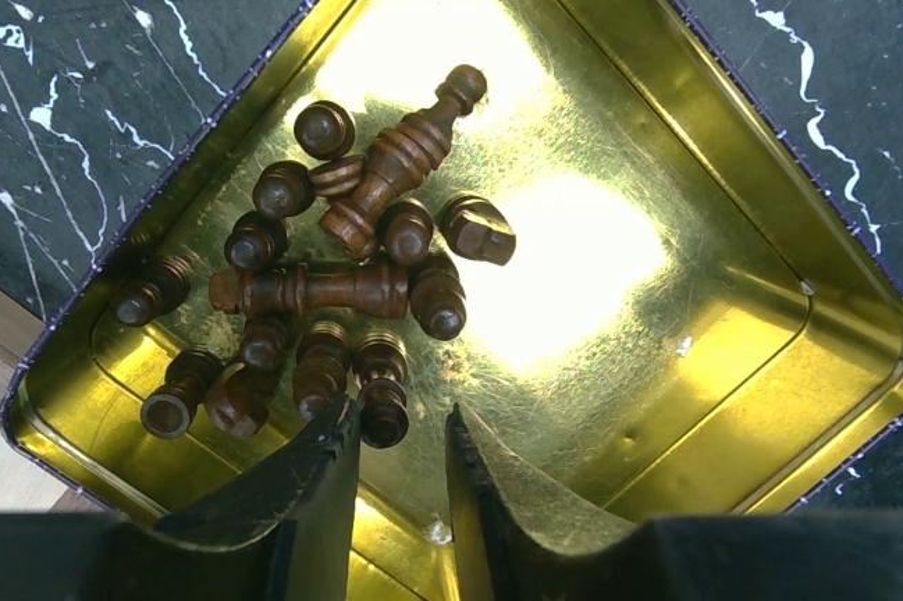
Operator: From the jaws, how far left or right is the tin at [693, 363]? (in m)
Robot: That's 0.096 m right.
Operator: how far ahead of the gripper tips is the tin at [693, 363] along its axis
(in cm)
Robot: About 3.8 cm, forward only.
